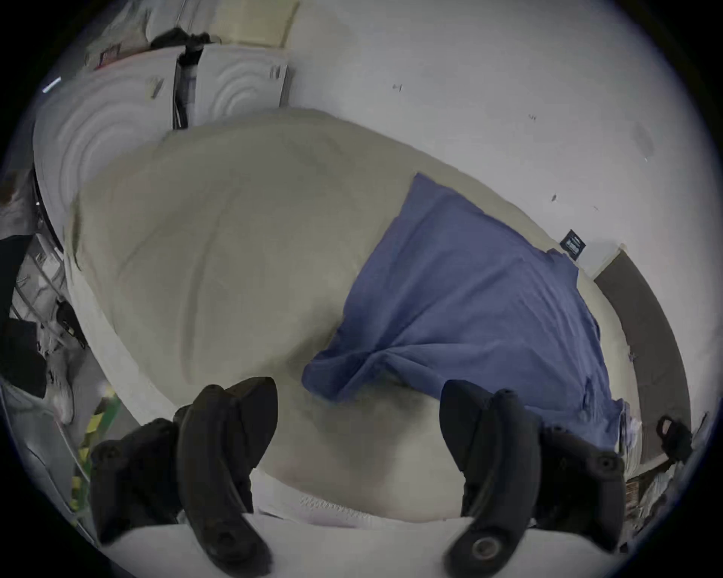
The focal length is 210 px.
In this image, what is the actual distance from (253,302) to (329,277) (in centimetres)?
7.3

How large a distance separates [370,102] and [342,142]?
65.3cm

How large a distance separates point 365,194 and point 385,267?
5.92 inches

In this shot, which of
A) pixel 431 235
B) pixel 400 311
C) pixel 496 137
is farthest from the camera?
pixel 496 137

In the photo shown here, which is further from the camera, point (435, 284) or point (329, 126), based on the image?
point (329, 126)

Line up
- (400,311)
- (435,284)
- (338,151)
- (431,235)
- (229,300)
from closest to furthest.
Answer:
(229,300)
(400,311)
(435,284)
(431,235)
(338,151)

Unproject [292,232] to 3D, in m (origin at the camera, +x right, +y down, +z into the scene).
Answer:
(-0.074, -0.062, 0.217)

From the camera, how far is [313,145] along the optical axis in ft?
1.324

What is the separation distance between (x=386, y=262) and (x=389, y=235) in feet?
0.165

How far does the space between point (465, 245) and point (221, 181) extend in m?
0.379

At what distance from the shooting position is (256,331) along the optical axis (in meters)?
0.151

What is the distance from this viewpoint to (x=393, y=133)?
889 millimetres

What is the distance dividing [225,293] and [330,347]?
3.99 inches

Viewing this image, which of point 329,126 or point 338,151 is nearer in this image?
point 338,151

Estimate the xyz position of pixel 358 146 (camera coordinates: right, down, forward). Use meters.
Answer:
(-0.009, -0.395, 0.501)

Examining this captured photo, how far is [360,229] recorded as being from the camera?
0.252 m

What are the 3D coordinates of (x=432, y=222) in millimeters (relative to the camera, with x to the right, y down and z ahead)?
(110, -105, 314)

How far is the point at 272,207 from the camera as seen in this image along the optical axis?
232 mm

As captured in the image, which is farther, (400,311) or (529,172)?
(529,172)

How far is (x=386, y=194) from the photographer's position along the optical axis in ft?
1.093

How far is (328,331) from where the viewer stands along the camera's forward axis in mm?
170

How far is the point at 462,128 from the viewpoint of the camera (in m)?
0.750

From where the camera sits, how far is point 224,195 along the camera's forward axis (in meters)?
0.224
